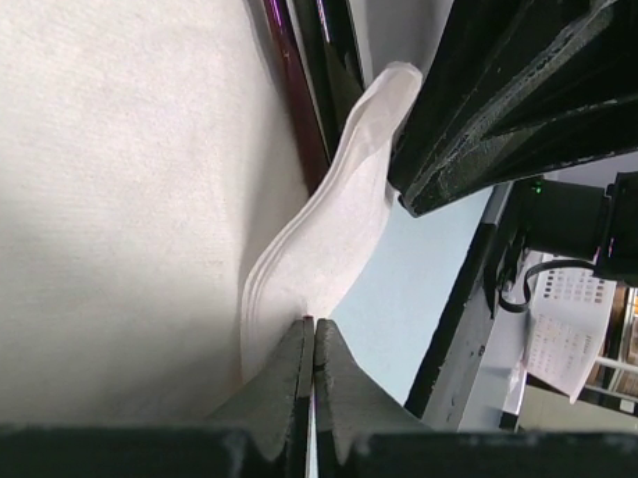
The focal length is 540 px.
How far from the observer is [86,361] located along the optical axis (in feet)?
0.280

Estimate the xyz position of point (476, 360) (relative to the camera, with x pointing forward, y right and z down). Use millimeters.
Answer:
(433, 127, 98)

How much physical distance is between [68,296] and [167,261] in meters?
0.021

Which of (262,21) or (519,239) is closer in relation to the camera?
(262,21)

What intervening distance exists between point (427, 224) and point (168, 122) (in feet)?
0.576

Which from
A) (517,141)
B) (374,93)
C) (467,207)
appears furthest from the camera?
(467,207)

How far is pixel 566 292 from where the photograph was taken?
2.624ft

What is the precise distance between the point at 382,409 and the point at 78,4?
73 millimetres

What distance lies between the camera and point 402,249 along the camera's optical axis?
22.5 cm

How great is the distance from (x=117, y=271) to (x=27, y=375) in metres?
0.021

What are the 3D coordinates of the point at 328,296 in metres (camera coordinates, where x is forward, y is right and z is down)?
(0.155, 0.003, 0.017)

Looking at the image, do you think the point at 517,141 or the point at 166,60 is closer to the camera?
the point at 166,60

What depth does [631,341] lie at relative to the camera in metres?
3.664

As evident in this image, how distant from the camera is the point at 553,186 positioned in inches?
17.82

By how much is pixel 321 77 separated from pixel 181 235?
0.055 m

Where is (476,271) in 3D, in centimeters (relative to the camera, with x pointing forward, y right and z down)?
(37.6, 10.9, 2.3)

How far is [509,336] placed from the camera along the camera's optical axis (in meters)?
0.659

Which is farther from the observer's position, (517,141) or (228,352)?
(517,141)

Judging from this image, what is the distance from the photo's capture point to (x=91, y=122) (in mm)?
79

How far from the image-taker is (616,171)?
0.451 m

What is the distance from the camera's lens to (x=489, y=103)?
14.9 centimetres

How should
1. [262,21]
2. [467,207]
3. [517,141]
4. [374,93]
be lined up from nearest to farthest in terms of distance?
[262,21] → [374,93] → [517,141] → [467,207]
